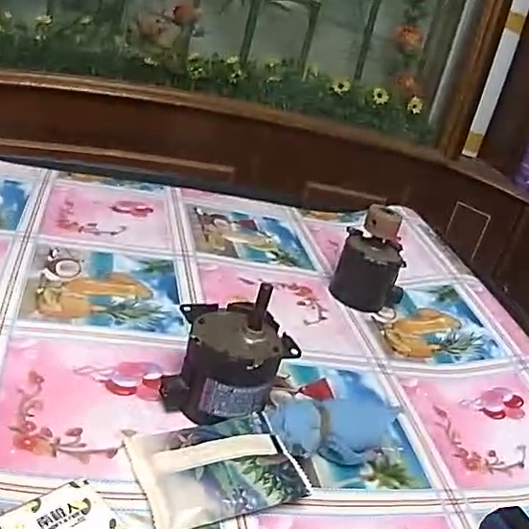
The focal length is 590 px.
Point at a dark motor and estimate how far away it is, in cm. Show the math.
Location: (236, 349)
Endpoints: (211, 304), (242, 415)
Span in the image = √((242 − 211)² + (415 − 304)²) = 115 px
Actual span ≈ 7.1 cm
Distance from the camera = focal length × actual span ÷ span in the image = 590 × 7.1 ÷ 115 = 36.4 cm
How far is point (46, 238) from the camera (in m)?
0.508
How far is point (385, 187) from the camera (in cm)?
144.1
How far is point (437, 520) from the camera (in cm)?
33.6
